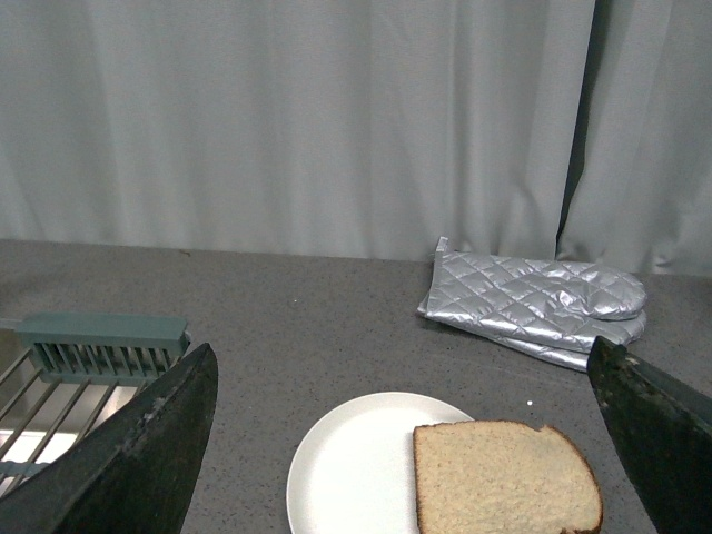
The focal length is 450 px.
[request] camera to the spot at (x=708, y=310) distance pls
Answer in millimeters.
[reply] roughly 585 mm
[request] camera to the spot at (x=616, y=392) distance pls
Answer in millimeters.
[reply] roughly 89 mm
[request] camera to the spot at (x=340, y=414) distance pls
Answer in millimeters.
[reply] roughly 413 mm
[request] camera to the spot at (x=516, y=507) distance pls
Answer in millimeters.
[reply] roughly 332 mm
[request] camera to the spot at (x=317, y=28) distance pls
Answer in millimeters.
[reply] roughly 515 mm
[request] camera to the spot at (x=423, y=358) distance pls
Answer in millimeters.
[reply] roughly 496 mm
